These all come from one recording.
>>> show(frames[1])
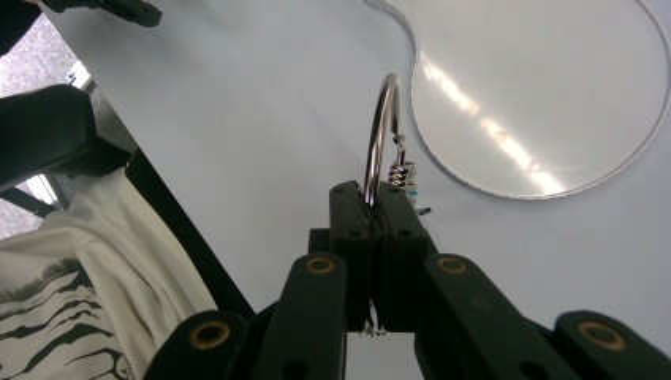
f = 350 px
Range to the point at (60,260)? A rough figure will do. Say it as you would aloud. Forty centimetres.
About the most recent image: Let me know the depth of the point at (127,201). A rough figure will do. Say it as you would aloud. Forty-four centimetres.
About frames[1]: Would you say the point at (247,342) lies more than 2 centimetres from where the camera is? Yes.
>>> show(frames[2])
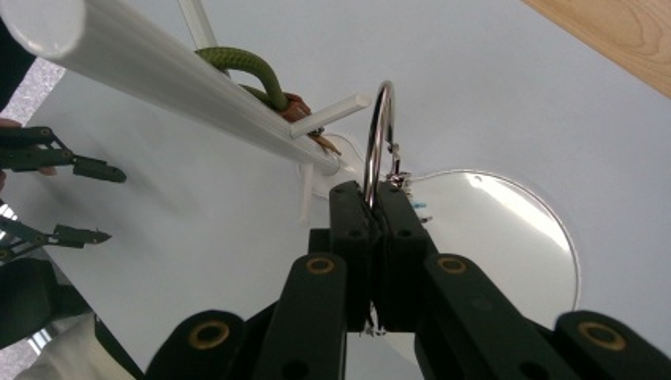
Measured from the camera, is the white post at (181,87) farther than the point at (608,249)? No.
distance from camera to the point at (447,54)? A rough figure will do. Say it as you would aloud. Thirty centimetres.
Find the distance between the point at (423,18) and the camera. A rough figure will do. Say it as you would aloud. Thirty centimetres.
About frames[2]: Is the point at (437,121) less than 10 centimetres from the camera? No.
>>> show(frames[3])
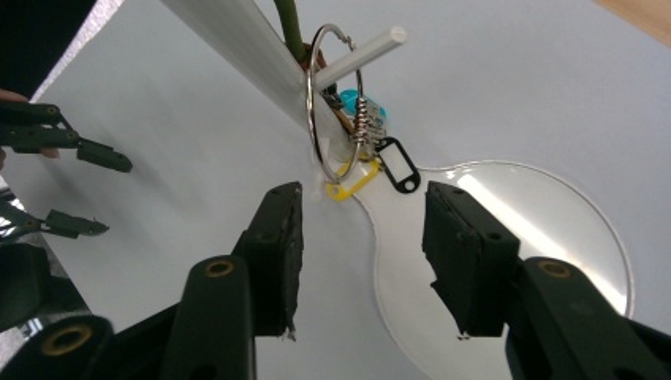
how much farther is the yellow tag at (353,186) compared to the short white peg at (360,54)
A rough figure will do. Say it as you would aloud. Fourteen centimetres.
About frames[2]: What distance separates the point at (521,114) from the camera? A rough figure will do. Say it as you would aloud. Twenty-eight centimetres.
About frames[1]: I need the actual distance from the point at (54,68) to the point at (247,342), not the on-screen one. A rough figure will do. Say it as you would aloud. One hundred seventy-five centimetres.
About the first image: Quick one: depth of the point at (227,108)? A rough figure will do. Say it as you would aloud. Thirty-three centimetres.
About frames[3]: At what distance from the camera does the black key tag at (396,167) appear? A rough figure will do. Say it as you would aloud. Twenty-eight centimetres.
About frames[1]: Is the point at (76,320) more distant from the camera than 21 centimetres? Yes.
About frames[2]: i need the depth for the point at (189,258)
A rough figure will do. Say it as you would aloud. Thirty-five centimetres.
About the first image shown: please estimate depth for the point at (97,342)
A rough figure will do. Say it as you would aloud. Thirty-six centimetres.
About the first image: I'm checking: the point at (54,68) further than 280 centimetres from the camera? No.
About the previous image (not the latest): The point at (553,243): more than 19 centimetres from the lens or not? Yes.
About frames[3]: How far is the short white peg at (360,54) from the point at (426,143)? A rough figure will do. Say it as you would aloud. Sixteen centimetres.
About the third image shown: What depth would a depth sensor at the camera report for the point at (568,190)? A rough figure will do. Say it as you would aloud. Twenty-five centimetres.
